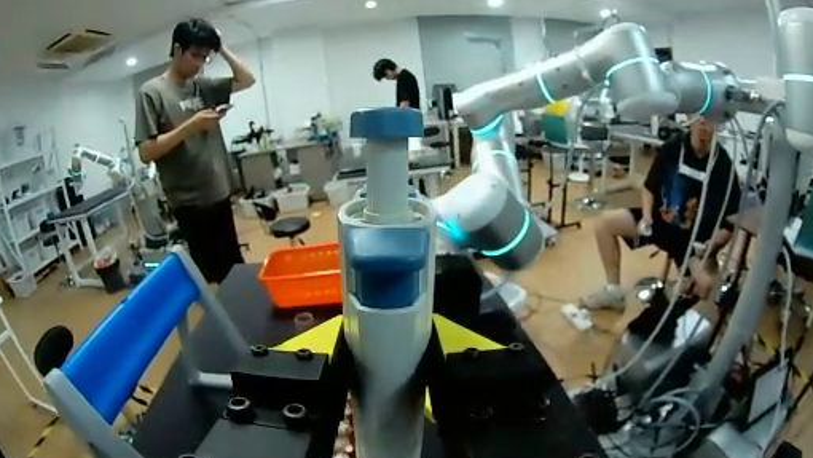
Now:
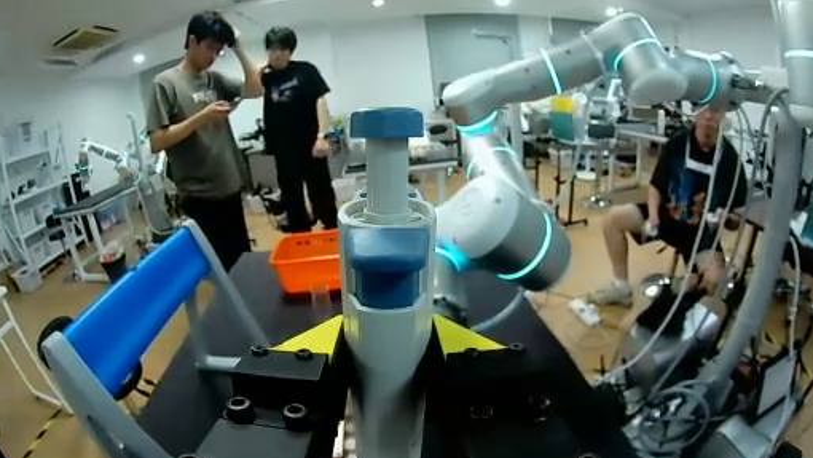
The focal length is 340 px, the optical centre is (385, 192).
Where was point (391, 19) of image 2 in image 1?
[383, 21]
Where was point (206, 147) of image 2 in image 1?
[194, 156]
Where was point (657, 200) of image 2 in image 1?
[651, 202]
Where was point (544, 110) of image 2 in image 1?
[537, 112]
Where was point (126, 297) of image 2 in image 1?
[119, 328]
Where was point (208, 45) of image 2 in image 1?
[193, 53]
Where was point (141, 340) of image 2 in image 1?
[135, 368]
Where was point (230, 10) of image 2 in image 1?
[222, 13]
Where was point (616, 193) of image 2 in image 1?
[609, 195]
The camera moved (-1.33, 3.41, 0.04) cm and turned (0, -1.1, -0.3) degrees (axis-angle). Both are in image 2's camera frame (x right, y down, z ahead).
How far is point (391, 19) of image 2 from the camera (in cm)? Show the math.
In image 1: (383, 21)
Lens distortion: too large to triangulate
Depth by eye ≈ 499.1 cm
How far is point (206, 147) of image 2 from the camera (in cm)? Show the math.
In image 1: (194, 156)
Lens distortion: too large to triangulate
Depth by eye ≈ 139.1 cm
